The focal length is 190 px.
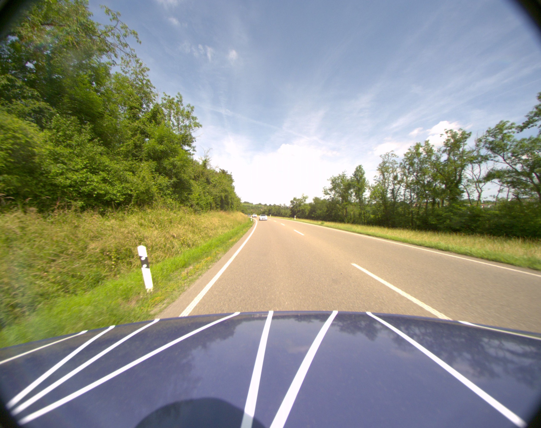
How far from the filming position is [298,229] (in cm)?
1904

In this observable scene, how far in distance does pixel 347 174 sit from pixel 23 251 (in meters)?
60.7

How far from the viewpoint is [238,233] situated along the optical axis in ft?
51.2

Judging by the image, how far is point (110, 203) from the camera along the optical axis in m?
8.60

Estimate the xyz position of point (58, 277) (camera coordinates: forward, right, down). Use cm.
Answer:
(386, -432, 124)

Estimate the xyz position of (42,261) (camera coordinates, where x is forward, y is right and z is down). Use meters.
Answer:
(3.96, -4.77, 0.94)

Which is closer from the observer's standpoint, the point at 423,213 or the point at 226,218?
the point at 226,218

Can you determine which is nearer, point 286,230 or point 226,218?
point 286,230

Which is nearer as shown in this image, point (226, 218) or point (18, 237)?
point (18, 237)

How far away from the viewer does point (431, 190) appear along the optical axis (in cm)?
3443

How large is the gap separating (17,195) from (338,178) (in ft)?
178

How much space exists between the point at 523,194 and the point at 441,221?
1098cm

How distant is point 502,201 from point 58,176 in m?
50.7

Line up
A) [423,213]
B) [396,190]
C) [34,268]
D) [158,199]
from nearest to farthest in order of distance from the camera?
[34,268]
[158,199]
[423,213]
[396,190]

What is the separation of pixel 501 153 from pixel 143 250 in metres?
42.2

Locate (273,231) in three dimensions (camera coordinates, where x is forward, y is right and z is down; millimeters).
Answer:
(17951, 189, 1408)

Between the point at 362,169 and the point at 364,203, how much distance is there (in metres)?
8.69

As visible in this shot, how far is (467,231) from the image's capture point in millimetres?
26144

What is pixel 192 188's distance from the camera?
58.1 feet

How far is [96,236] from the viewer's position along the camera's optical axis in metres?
6.07

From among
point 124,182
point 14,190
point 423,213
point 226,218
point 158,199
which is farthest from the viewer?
point 423,213

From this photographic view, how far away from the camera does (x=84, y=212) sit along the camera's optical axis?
727cm

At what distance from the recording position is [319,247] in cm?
886
